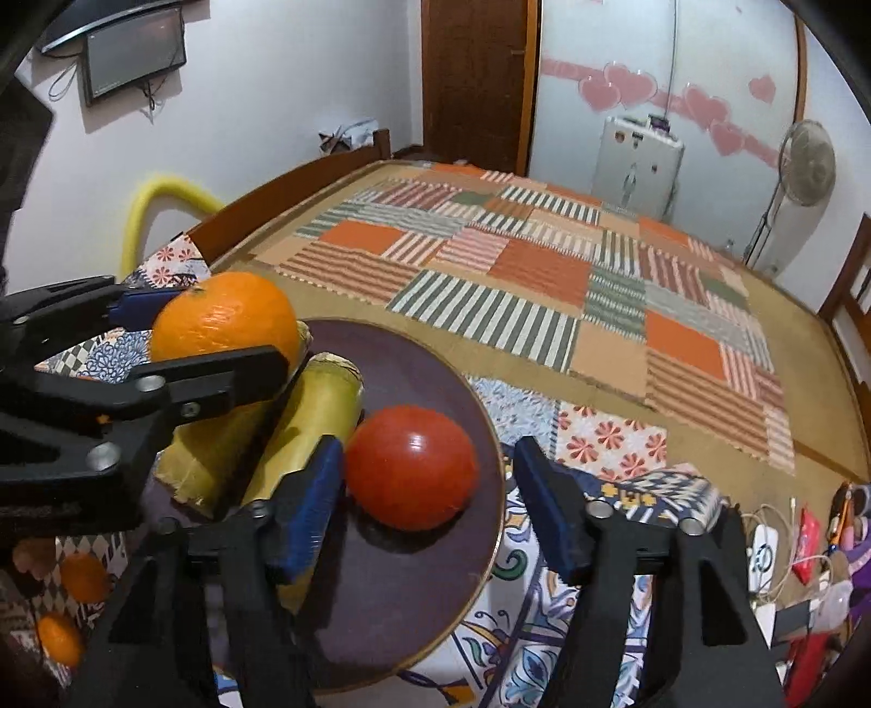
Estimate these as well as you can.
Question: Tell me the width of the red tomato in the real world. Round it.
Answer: 5cm.

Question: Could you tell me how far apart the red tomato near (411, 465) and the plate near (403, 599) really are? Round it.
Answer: 6cm.

